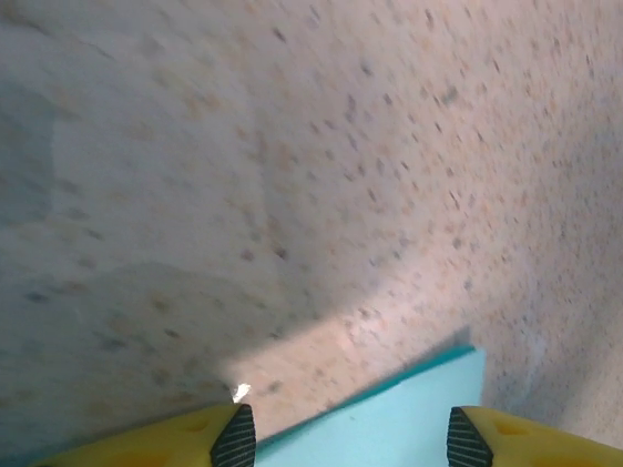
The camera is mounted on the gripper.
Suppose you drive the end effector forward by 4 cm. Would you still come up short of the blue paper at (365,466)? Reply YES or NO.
NO
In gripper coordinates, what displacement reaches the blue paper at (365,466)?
0.4 cm to the right; 3.9 cm down; 2.0 cm forward
